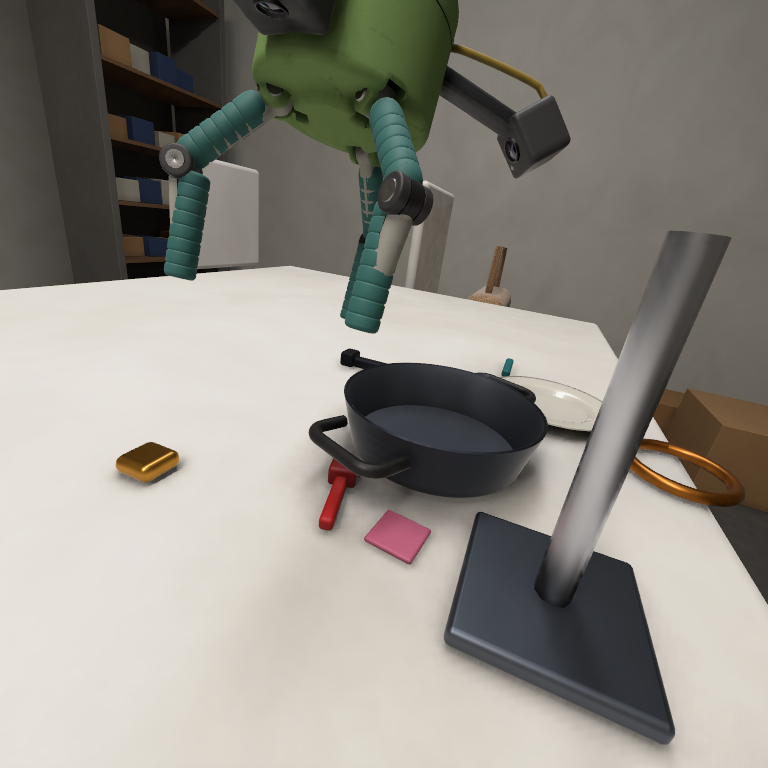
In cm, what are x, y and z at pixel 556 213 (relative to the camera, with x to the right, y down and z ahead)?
(120.7, -119.3, 273.1)

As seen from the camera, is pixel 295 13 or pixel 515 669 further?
pixel 515 669

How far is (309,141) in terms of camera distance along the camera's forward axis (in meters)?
3.207

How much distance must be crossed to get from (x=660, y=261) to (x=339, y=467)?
228 millimetres

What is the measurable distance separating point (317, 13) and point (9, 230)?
4286 millimetres

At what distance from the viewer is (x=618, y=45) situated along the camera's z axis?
2.344 meters

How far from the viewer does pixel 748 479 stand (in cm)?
171.6

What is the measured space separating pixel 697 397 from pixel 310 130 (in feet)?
7.995

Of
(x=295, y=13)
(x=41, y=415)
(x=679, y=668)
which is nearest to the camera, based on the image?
(x=295, y=13)

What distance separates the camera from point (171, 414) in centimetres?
36.3

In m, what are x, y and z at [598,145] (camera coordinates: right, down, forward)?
(1.390, -1.545, 2.528)

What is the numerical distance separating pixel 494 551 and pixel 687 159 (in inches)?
124.66

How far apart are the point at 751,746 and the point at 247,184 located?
2.169 m

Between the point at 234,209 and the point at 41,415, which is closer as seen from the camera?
the point at 41,415

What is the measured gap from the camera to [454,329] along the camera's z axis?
820 millimetres

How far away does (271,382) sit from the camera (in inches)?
17.98

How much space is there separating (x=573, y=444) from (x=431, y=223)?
1.295 metres

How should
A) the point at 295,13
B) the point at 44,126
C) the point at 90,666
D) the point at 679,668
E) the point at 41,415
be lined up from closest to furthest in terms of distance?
the point at 295,13, the point at 90,666, the point at 679,668, the point at 41,415, the point at 44,126

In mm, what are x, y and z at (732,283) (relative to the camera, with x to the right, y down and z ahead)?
(2231, -643, 2498)

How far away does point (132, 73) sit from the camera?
96.69 inches

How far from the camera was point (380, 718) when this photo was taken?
0.162 meters

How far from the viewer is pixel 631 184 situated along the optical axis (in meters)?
2.529

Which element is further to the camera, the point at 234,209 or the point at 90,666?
the point at 234,209
